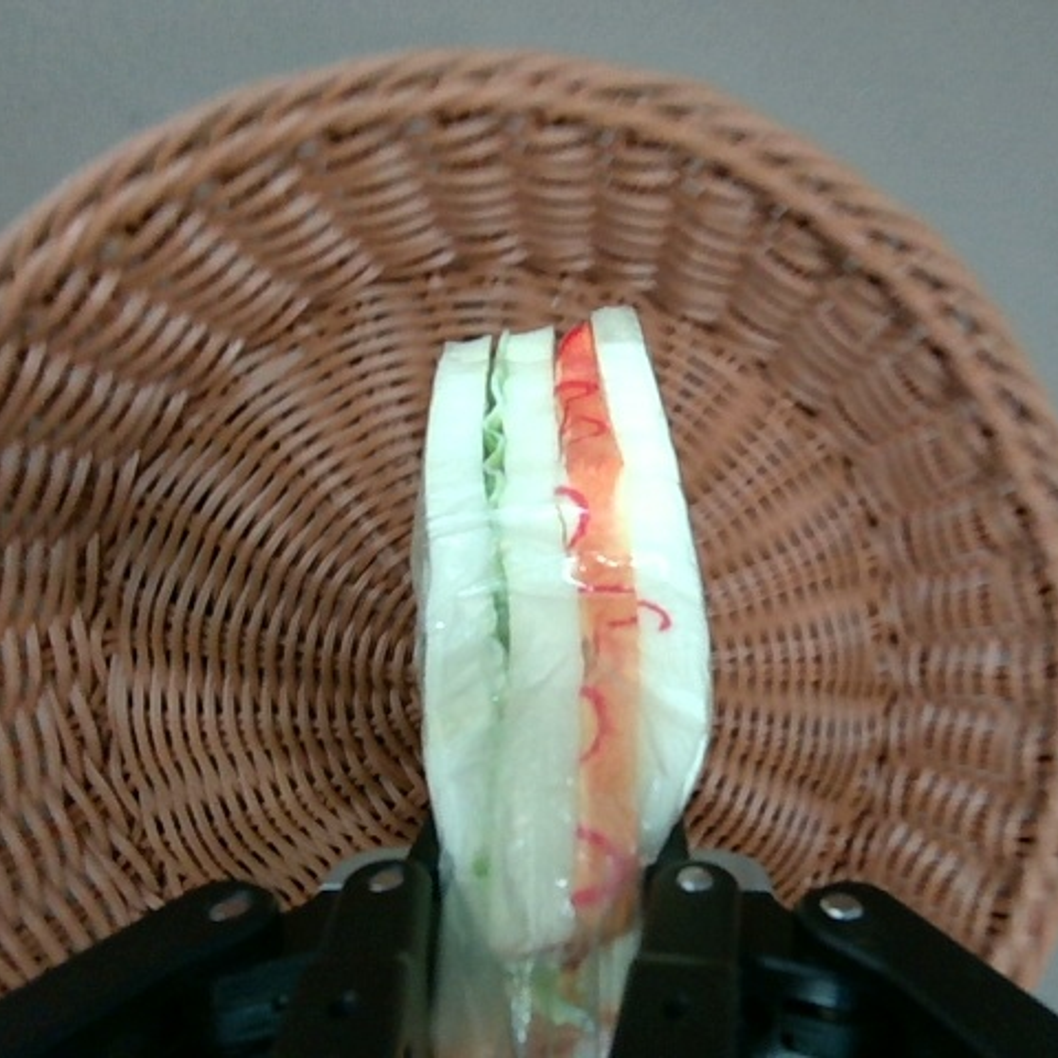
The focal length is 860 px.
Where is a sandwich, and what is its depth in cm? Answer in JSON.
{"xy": [556, 662], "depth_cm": 14.0}
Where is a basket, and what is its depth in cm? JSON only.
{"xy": [162, 576], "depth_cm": 22.7}
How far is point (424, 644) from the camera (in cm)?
14.7
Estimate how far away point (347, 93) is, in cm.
18.2
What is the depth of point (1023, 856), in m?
0.210
